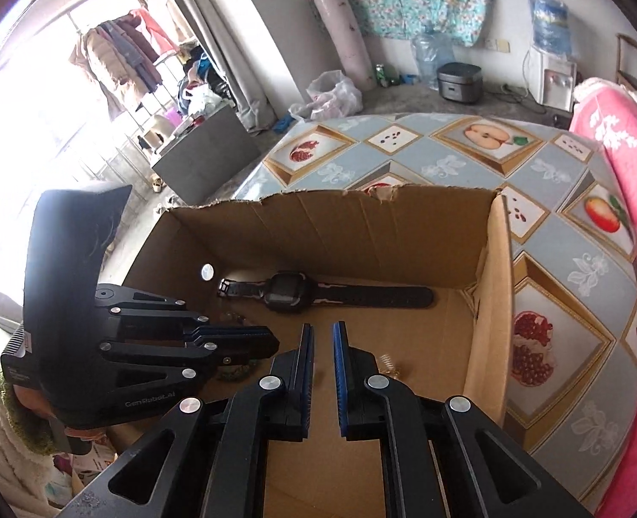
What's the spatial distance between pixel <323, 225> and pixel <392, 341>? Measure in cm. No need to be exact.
Approximately 11 cm.
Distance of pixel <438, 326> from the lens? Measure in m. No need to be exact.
Depth: 0.19 m.
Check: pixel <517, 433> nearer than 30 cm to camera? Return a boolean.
True
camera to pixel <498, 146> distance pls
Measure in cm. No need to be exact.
Pixel <498, 146> sits about 27 cm away.
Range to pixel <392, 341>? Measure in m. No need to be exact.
Around 0.20 m.
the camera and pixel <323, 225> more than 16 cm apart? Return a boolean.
True
